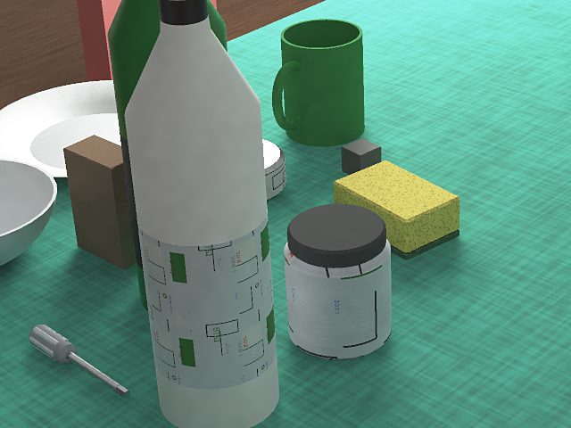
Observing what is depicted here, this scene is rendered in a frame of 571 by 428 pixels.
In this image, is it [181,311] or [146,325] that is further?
[146,325]

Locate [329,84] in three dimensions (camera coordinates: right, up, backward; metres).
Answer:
(0.043, 0.128, -1.265)

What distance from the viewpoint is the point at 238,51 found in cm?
153.3

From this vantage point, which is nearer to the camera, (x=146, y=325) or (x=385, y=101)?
(x=146, y=325)

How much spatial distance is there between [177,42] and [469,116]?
0.61 metres

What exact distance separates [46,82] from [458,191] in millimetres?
2173

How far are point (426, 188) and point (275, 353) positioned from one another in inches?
10.88

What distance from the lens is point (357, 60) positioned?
127.2 cm

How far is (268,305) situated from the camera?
2.914 ft

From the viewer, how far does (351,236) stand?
944 millimetres

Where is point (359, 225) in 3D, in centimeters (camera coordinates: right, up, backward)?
(5.5, -0.8, -95.9)

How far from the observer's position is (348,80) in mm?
1271

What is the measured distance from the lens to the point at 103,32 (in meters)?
2.61

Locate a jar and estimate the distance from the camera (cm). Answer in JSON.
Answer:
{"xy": [338, 282], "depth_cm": 93.5}

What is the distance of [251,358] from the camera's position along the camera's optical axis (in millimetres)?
886

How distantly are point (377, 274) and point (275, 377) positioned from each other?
10.8cm

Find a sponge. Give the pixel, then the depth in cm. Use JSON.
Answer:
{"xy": [403, 207], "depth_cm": 110.0}

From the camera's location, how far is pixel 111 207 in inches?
42.56

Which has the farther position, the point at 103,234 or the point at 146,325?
the point at 103,234
